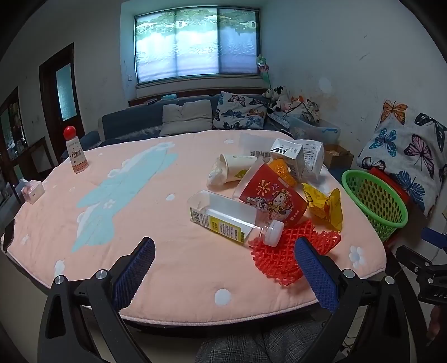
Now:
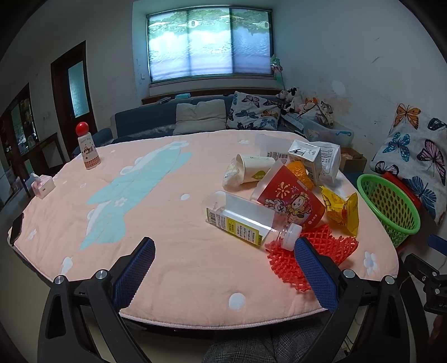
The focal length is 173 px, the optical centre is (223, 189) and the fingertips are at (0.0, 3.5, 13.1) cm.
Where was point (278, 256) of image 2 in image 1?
[262, 252]
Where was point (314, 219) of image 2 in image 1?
[296, 216]
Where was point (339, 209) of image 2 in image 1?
[321, 205]
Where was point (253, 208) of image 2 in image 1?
[236, 206]
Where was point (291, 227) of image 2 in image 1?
[272, 223]
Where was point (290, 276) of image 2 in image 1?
[274, 271]
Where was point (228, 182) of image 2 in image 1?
[212, 182]
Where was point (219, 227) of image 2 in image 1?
[203, 226]
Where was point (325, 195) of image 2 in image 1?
[307, 191]
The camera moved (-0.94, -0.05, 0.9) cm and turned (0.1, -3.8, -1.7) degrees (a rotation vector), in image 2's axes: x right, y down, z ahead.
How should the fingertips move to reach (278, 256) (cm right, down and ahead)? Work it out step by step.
Same point in image 1: (262, 252)
Lens distortion: small
Without the rotation = (262, 252) rotated by (-0.1, 3.8, 1.7) degrees = (272, 255)
Disparity in x = 272 - 278 = -6 px, too small to triangulate
Estimated depth ≈ 23.3 cm
Right of the camera ≈ 8.2 cm
Down from the camera ≈ 9.9 cm
From the fingertips = (right, down, depth) - fingertips = (8.2, 9.9, 23.3) - (0.0, 3.5, 13.1) = (8.2, 6.4, 10.2) cm
Between the fingers? no
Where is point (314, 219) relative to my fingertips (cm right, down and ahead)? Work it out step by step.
Same point in image 1: (296, 216)
Lens distortion: too large to triangulate
Estimated depth ≈ 24.1 cm
Right of the camera ≈ 14.3 cm
Down from the camera ≈ 4.7 cm
From the fingertips = (right, down, depth) - fingertips = (14.3, 4.7, 24.1) - (0.0, 3.5, 13.1) = (14.3, 1.2, 11.0) cm
Between the fingers? no
